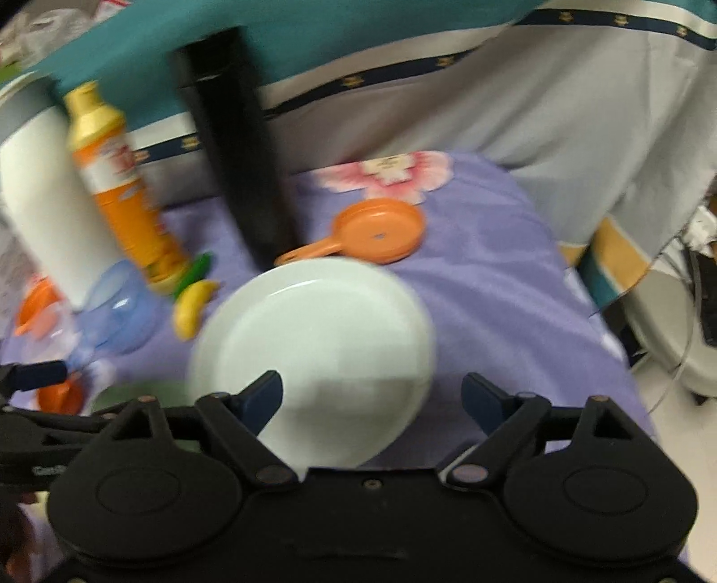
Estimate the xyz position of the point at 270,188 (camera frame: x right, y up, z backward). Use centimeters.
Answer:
(-8.5, 9.2, -26.5)

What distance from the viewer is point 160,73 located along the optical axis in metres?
0.221

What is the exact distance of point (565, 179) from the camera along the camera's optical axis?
14.80 inches

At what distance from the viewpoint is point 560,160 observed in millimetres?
370

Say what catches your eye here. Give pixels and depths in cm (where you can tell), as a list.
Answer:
- floor (672, 426)
- orange toy pan (381, 229): 33.3 cm
- dull green plate (135, 395)
- white plate (314, 341): 25.9 cm
- blue see-through bowl (121, 314)

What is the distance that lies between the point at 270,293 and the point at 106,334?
0.219 m

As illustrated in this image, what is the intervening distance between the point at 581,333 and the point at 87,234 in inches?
20.41

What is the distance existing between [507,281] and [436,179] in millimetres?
174

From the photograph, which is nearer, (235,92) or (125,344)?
(235,92)

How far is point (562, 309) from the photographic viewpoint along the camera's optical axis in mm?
253

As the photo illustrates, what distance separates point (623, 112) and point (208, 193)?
550 millimetres

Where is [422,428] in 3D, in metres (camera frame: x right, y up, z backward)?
(0.033, -0.086, -0.203)

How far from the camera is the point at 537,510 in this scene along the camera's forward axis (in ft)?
0.139

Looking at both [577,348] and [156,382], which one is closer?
[577,348]

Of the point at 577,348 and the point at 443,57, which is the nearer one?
the point at 577,348

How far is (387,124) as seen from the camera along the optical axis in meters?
0.347

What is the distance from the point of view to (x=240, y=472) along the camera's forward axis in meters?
0.056

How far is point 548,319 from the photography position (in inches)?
9.70
